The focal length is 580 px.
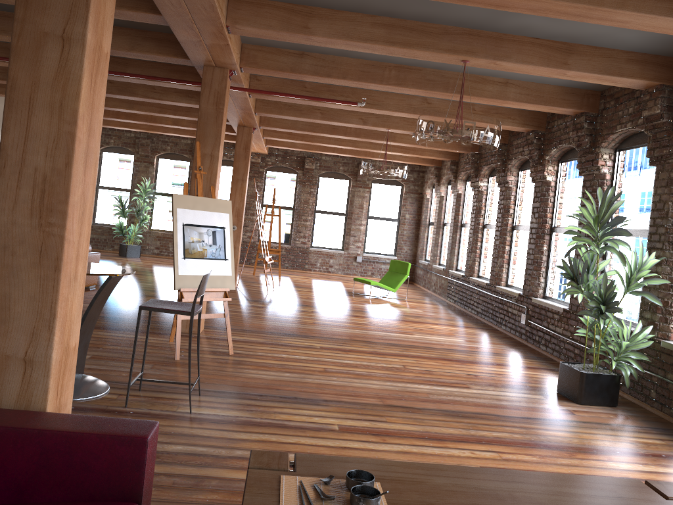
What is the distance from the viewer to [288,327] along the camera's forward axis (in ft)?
25.3

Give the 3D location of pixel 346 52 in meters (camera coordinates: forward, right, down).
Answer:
(6.61, 0.11, -1.97)

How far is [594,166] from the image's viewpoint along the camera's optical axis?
7.03 meters

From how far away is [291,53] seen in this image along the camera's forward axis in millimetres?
6754

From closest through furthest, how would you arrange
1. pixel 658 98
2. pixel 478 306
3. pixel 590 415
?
1. pixel 590 415
2. pixel 658 98
3. pixel 478 306

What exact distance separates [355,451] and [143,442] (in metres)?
1.94

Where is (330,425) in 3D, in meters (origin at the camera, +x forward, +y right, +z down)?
(4.18, -0.04, 1.44)

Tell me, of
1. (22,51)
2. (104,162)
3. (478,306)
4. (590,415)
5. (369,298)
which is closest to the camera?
(22,51)

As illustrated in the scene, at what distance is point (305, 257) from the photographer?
52.6 ft

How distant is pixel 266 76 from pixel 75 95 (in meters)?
6.08

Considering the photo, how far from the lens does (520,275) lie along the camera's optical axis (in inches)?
370

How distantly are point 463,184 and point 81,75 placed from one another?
11.2 m

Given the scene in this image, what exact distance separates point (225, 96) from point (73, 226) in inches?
179

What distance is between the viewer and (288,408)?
445 centimetres

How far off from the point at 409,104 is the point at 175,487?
6455 mm

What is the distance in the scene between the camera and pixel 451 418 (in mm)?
4653

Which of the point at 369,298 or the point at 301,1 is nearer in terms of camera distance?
the point at 301,1

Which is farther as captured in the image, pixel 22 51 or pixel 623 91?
pixel 623 91

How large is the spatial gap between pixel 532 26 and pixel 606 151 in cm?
245

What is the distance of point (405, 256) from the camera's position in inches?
641

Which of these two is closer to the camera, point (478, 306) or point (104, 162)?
point (478, 306)

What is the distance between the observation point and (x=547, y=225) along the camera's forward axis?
8426mm

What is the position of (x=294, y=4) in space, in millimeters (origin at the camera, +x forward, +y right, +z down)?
(5294, -379, -2011)
